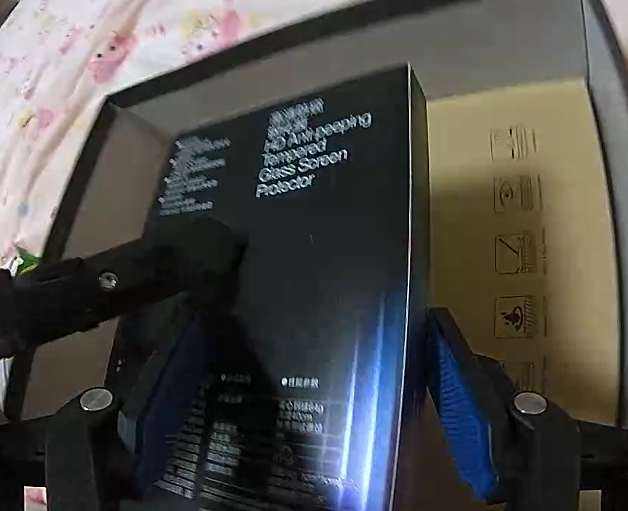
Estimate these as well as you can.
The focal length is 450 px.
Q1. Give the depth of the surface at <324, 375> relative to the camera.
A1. The camera is 10.6 cm from the surface at <324, 375>.

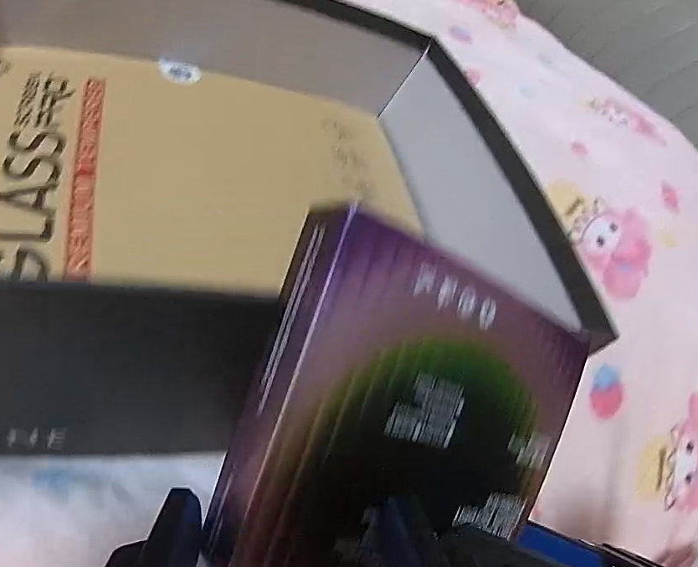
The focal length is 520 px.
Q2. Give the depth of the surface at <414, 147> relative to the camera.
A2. The camera is 31.9 cm from the surface at <414, 147>.

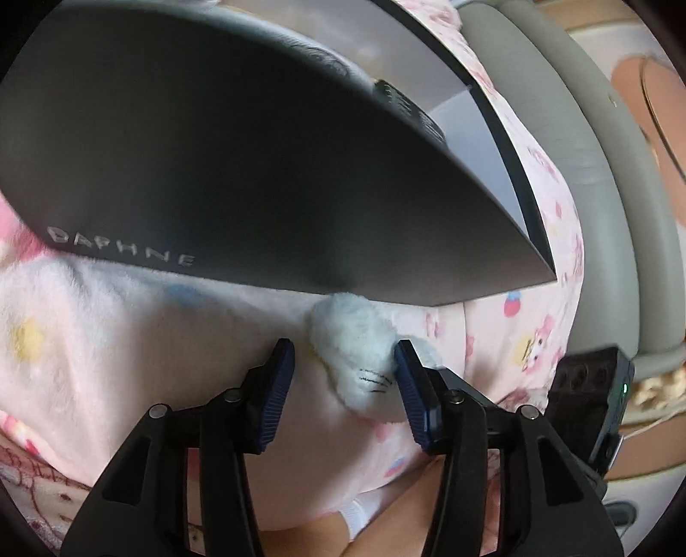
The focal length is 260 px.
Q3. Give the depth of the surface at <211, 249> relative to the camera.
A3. The camera is 8.7 cm from the surface at <211, 249>.

